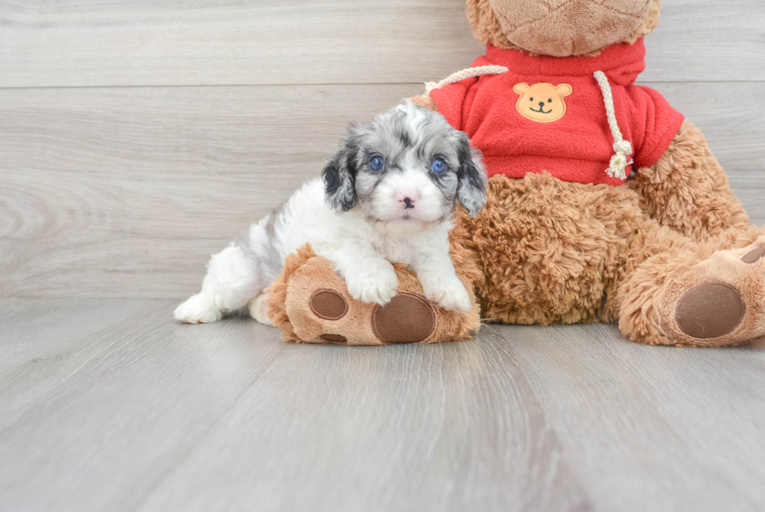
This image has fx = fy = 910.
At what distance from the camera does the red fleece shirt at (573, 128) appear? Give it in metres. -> 0.748 m.
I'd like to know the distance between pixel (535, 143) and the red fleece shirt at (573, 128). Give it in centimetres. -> 3.3 cm.
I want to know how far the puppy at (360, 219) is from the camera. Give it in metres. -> 0.701 m.
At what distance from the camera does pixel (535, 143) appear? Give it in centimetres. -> 75.0 cm.
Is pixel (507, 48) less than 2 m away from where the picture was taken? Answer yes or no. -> Yes.
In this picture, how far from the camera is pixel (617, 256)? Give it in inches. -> 29.7 in.
